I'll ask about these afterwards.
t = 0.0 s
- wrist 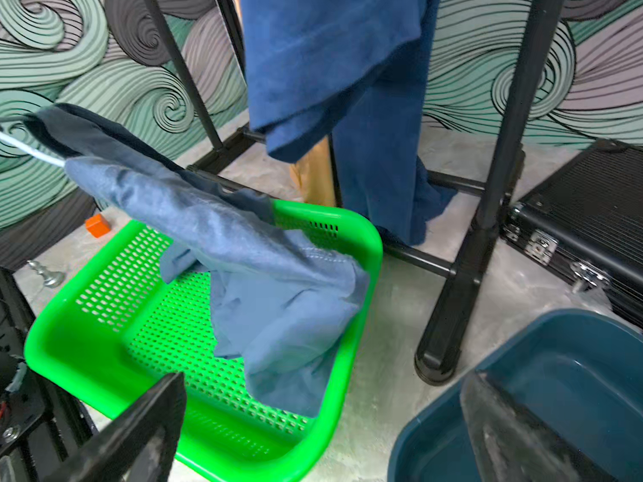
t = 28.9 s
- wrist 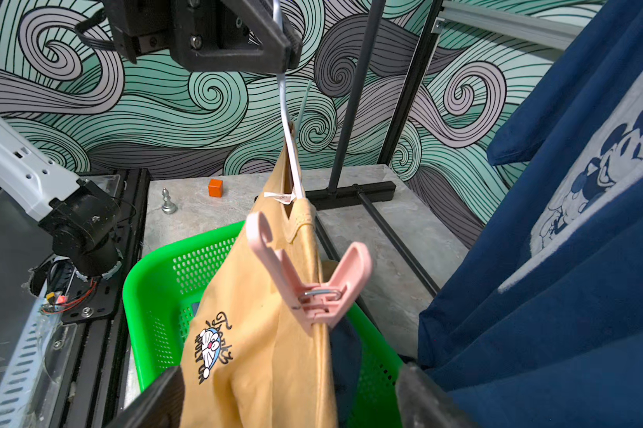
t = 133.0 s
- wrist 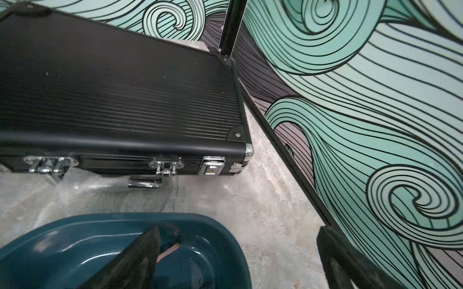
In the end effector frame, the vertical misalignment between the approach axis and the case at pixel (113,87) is 5.7 cm up.
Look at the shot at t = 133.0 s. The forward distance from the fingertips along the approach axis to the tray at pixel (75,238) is 2.4 cm.
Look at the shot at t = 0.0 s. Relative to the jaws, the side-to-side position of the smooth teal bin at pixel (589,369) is 26.6 cm right.
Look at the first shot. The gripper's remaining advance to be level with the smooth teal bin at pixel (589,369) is 13.4 cm.
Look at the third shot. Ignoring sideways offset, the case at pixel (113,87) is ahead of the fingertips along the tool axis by 13.2 cm.
